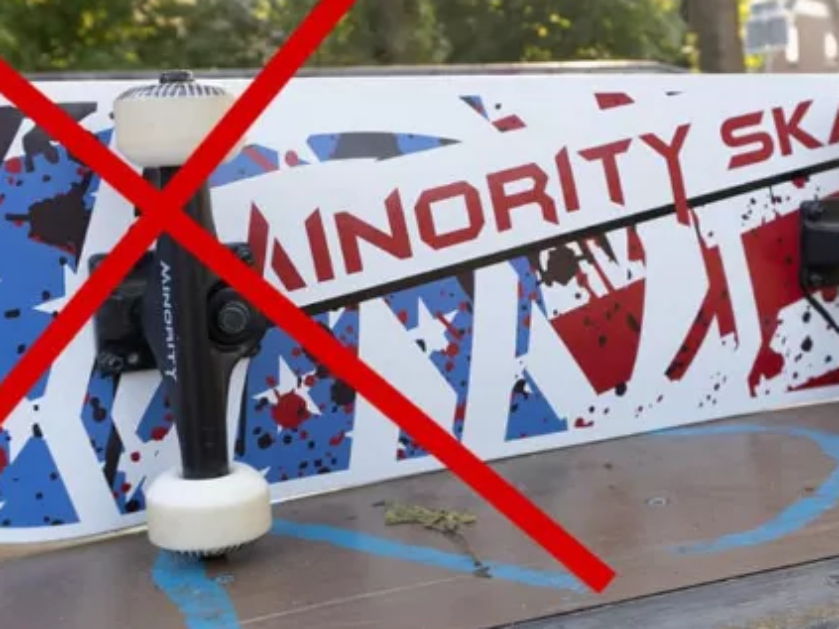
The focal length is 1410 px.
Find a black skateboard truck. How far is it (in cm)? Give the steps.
Position in the image: (187, 334)
Endpoints: (159, 80), (211, 552)
Apparent size = √((211 − 159)² + (552 − 80)²) = 475 px
Actual size ≈ 20.7 cm
Depth = focal length × actual size / apparent size = 1410 × 20.7 / 475 = 61.4 cm
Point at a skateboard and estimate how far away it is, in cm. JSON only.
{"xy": [379, 251], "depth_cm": 74.1}
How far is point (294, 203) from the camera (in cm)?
72.4
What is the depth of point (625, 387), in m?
0.80
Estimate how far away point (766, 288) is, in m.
0.84
